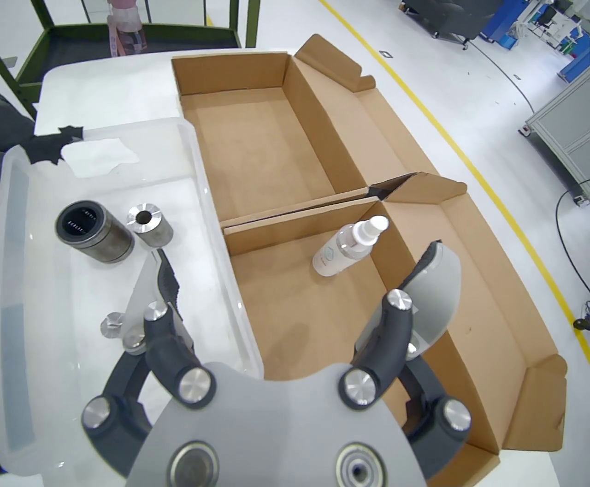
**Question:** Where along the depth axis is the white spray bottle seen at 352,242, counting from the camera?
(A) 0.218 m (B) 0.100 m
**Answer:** A

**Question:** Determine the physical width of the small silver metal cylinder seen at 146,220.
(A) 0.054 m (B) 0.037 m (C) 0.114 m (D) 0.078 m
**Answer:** B

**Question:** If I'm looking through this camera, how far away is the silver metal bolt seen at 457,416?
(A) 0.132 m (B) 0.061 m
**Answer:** B

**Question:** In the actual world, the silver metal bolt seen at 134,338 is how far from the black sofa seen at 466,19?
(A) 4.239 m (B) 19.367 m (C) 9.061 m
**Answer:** A

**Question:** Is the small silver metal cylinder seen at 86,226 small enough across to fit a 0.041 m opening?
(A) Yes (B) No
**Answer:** B

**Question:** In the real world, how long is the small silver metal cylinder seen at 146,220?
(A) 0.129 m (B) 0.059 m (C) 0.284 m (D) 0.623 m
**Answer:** B

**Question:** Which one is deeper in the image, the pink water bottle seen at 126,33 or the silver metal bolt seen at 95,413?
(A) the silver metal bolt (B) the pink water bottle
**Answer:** B

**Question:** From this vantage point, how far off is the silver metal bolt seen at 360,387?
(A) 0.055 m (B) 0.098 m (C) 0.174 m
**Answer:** A

